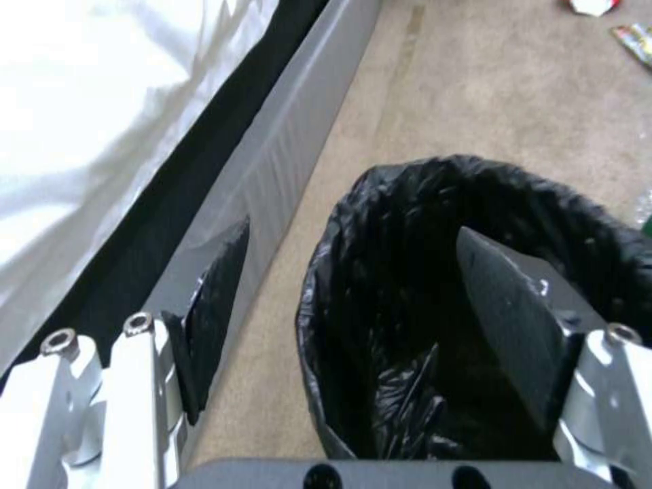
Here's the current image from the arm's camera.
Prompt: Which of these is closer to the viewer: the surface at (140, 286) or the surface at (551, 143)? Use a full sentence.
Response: Checking the surface at (140, 286) against the surface at (551, 143), the one with less depth is the surface at (140, 286).

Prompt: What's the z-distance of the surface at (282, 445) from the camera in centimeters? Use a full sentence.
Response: As far as I can tell, the surface at (282, 445) is 48.2 centimetres from the camera.

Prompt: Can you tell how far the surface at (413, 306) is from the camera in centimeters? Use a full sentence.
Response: The distance from the camera to the surface at (413, 306) is 40.2 centimetres.

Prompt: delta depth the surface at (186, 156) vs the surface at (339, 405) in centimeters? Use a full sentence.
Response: Measured from the camera, the surface at (186, 156) sits behind the surface at (339, 405) by 15.7 centimetres.

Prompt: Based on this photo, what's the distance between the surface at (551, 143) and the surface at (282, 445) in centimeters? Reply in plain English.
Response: Straight-line distance, the surface at (551, 143) to the surface at (282, 445): 70.7 centimetres.

